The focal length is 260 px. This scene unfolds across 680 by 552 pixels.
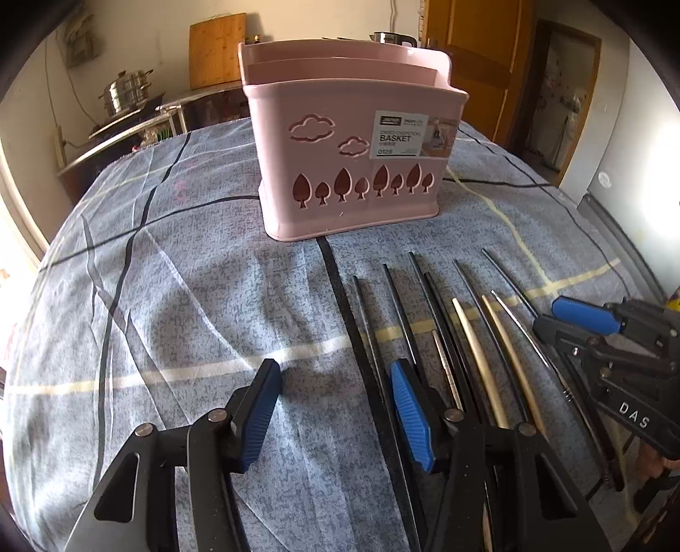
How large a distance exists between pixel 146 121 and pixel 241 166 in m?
0.988

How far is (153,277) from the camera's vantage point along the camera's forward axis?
15.5 cm

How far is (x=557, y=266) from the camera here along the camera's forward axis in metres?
0.173

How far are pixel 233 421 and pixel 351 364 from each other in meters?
0.068

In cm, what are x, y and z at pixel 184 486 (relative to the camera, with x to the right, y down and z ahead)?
(-7.2, 9.0, 8.3)

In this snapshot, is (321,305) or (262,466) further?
(321,305)

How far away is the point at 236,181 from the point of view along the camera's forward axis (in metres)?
0.227

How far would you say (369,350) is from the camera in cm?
13.1

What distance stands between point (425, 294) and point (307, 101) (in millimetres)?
131

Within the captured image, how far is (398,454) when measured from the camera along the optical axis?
10.1 centimetres

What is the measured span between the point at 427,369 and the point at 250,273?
0.118 m

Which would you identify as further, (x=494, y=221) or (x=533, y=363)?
(x=494, y=221)

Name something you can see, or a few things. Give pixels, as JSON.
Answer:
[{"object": "cutting board", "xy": [216, 49]}, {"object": "steel pot", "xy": [127, 88]}]

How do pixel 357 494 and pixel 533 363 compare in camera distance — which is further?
pixel 533 363

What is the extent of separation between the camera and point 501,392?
0.116m

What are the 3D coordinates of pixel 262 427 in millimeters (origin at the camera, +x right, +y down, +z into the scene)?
(-27, 48, 85)

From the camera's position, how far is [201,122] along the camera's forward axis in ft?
3.308

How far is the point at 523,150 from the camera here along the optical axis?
2180mm
